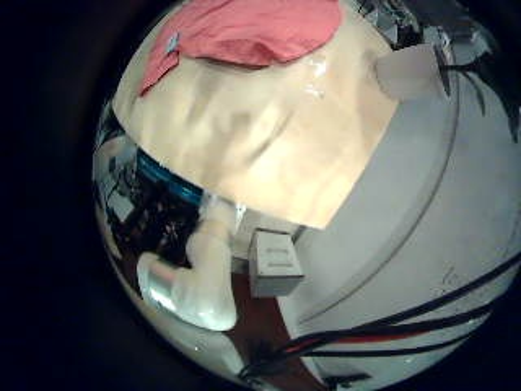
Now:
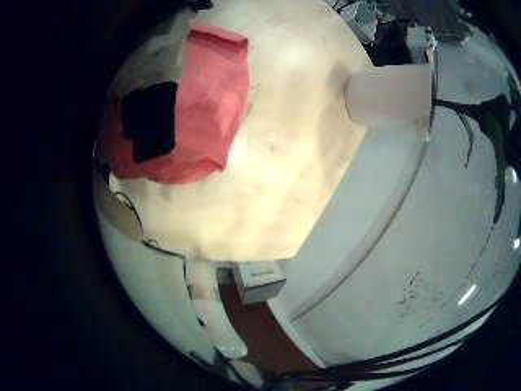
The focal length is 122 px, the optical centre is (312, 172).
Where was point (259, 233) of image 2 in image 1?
[297, 181]
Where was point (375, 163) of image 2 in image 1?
[407, 154]
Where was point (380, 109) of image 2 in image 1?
[403, 76]
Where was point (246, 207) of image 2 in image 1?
[292, 144]
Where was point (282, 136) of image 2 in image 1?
[330, 89]
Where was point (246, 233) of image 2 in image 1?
[284, 176]
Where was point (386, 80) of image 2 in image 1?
[404, 55]
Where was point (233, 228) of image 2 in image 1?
[274, 166]
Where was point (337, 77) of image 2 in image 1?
[369, 58]
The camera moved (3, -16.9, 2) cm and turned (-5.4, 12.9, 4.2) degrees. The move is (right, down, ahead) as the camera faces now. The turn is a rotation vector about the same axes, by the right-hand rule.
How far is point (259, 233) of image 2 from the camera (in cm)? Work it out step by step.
Same point in image 1: (297, 181)
Lens distortion: too large to triangulate
Depth ≈ 29.7 cm
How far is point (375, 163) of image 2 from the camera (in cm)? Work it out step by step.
Same point in image 1: (407, 154)
Lens distortion: too large to triangulate
Depth ≈ 75.9 cm
